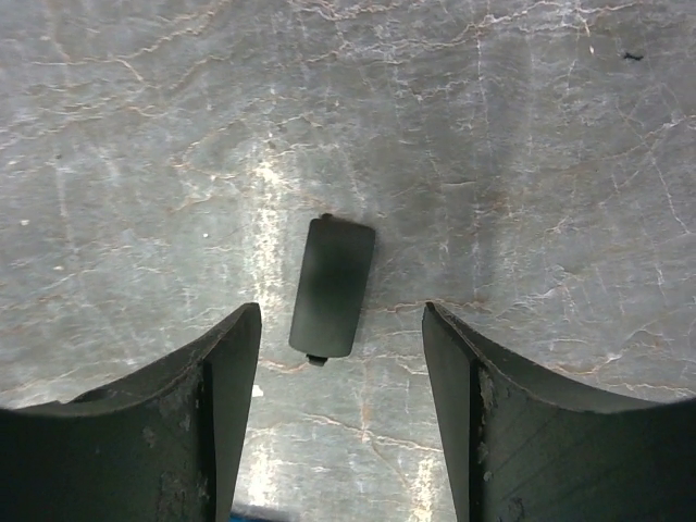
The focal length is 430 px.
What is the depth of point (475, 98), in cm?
15.5
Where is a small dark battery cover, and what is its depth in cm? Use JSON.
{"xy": [339, 249], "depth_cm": 17.4}
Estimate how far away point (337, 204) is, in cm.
17.4
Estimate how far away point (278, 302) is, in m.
0.189
